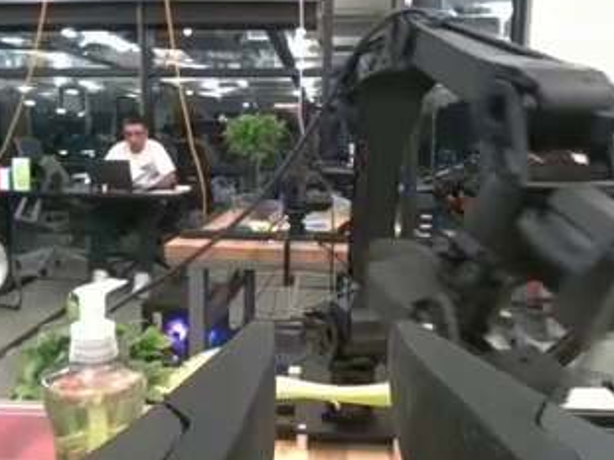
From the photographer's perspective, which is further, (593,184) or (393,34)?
(393,34)

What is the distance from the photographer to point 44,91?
4751 mm

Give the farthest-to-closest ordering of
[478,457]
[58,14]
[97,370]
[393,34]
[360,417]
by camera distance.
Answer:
1. [58,14]
2. [360,417]
3. [393,34]
4. [97,370]
5. [478,457]

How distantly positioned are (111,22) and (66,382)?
4.79m

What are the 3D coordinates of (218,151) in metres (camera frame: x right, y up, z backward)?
(-0.649, 0.571, -4.632)

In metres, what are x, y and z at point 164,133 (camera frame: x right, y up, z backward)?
(-1.067, 0.721, -4.754)

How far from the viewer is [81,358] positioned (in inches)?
14.54

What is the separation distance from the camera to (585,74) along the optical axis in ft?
1.42

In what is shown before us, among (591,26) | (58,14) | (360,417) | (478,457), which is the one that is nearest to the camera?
(478,457)

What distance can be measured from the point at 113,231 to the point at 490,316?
417.1cm

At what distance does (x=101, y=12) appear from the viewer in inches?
184.04

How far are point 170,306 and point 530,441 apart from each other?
2903mm

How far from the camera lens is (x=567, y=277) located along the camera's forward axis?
39.8 cm

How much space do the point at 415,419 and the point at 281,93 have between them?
4753 mm

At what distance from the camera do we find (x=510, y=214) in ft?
1.42

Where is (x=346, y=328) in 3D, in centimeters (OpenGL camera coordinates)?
(4.2, -10.8, -70.2)

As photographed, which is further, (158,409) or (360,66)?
(360,66)

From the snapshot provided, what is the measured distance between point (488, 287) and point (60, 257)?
453.9 cm

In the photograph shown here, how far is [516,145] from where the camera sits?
41.8 centimetres

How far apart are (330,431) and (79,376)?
0.39 meters

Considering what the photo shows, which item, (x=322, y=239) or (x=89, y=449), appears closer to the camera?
(x=89, y=449)

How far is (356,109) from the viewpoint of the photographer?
2.128 ft

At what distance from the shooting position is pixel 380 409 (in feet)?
2.48
